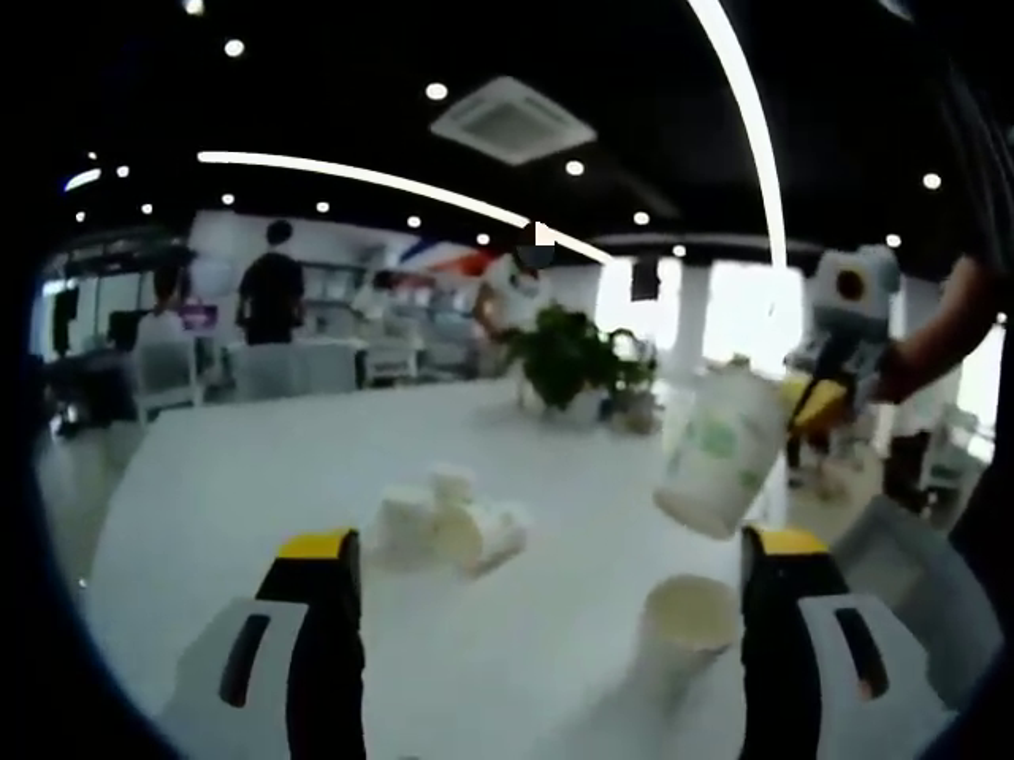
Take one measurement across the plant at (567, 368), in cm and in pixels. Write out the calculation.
Real size ≈ 23.2 cm
Endpoints: (538, 393), (607, 334)
Size in the image = √((607 − 538)² + (393 − 334)²) = 91 px
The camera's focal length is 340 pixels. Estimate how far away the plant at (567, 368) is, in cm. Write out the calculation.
Depth = focal length × real size ÷ size in the image = 340 × 23.2 ÷ 91 = 86.7 cm
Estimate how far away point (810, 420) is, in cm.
15.4
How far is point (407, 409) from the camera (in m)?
0.885
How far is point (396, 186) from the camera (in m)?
2.900
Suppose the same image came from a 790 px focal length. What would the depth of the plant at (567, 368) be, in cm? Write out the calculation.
Depth = focal length × real size ÷ size in the image = 790 × 23.2 ÷ 91 = 201.4 cm
